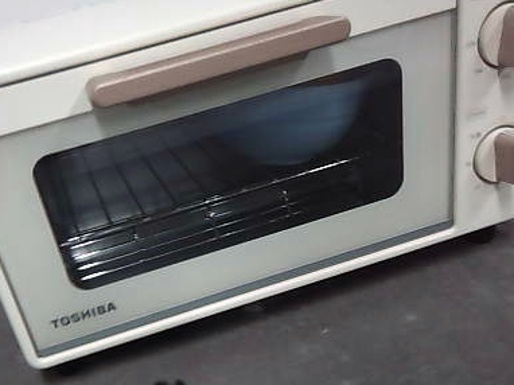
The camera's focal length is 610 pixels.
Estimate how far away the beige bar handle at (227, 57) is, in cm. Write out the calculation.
Actual span: about 13.5 cm
Edge pixels: (90, 95), (348, 24)
Apparent span = sqrt((348 - 90)^2 + (95 - 24)^2) = 268 px
Distance = focal length * actual span / apparent span = 610 * 13.5 / 268 = 30.7 cm
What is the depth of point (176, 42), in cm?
31.3
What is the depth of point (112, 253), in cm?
37.5
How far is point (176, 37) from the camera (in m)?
0.31
